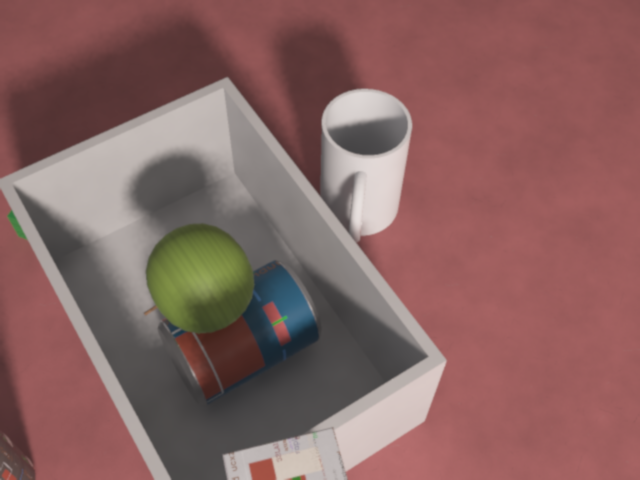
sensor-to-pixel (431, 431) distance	64 cm
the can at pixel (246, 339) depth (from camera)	60 cm
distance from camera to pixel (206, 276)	54 cm
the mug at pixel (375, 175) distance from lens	66 cm
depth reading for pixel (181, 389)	65 cm
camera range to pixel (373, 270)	58 cm
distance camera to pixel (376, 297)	58 cm
